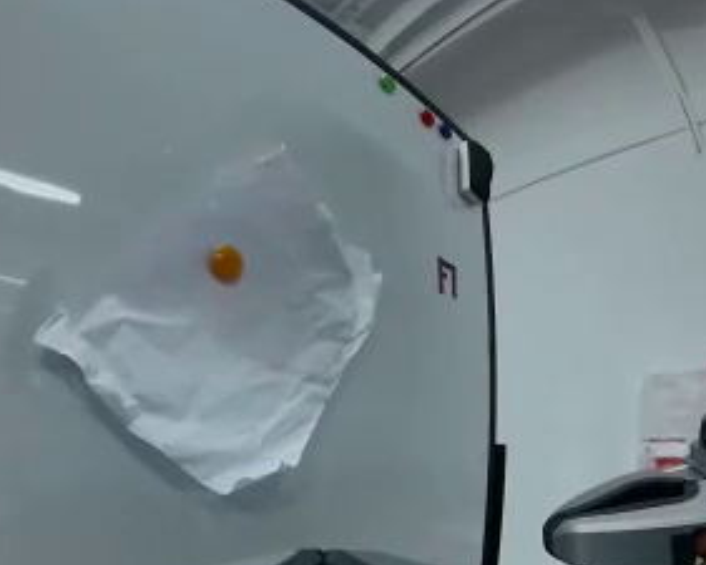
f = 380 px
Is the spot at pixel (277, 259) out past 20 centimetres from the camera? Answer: Yep
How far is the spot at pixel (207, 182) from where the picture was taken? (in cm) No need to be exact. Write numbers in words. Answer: Thirty-three centimetres
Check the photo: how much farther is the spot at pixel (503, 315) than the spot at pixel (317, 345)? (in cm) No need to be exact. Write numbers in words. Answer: One hundred eleven centimetres
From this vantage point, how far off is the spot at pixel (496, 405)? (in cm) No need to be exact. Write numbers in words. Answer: Sixty-one centimetres
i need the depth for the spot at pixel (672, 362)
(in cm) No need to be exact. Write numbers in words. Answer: Ninety-four centimetres
